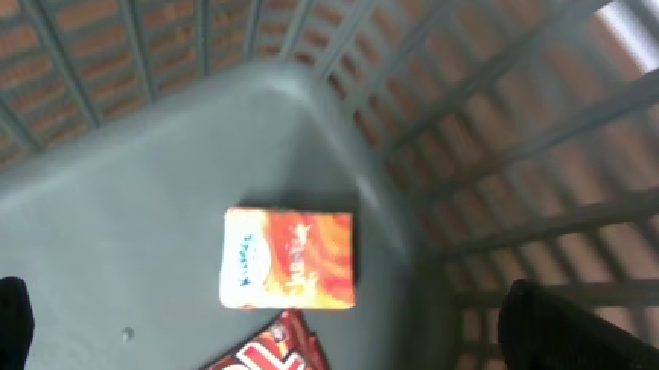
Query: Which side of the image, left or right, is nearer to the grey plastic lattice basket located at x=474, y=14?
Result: right
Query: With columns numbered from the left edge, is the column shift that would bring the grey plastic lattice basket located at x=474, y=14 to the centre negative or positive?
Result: negative
